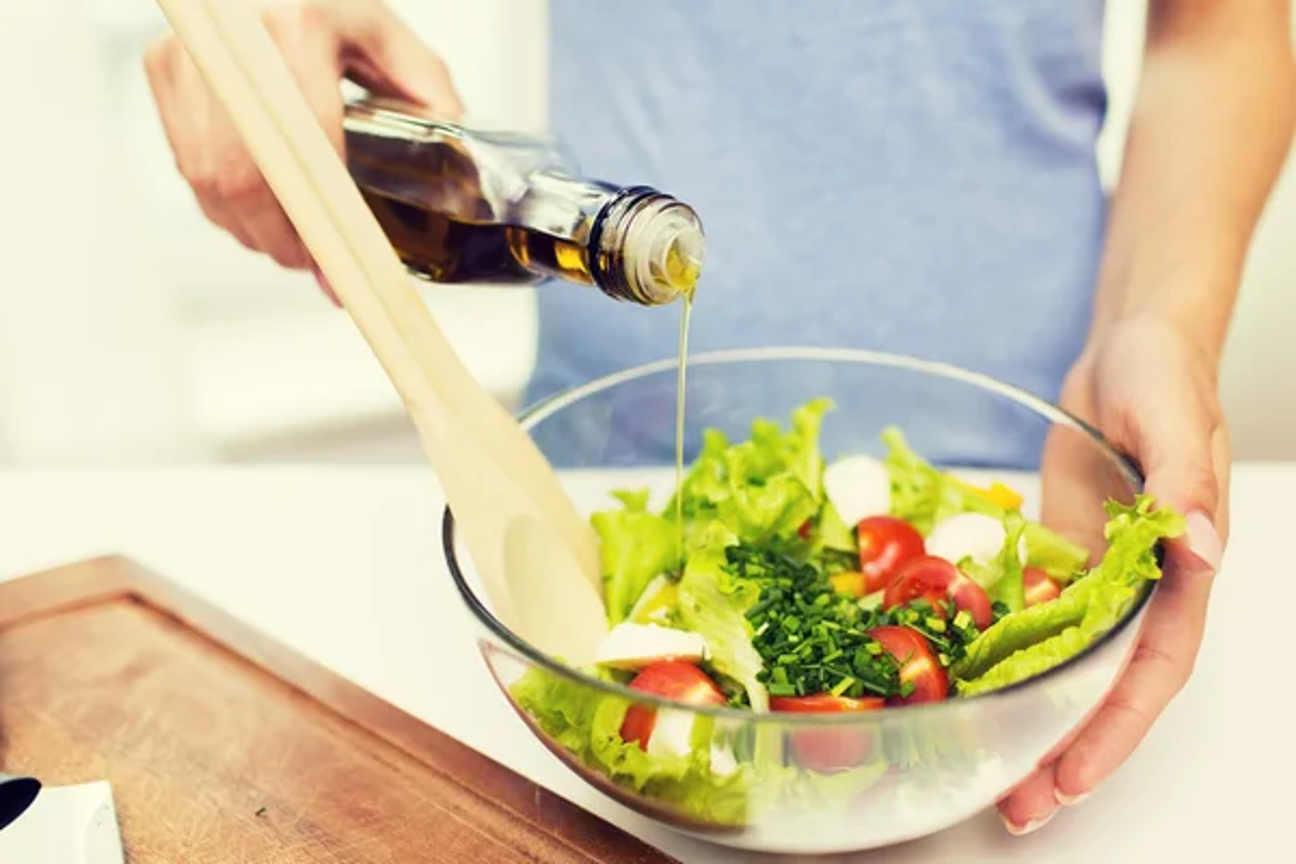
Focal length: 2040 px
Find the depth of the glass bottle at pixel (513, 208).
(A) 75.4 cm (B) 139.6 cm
(A)
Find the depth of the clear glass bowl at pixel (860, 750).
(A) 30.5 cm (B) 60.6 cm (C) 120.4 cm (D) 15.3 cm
(B)
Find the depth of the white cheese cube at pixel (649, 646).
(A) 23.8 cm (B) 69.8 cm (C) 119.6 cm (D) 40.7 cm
(B)
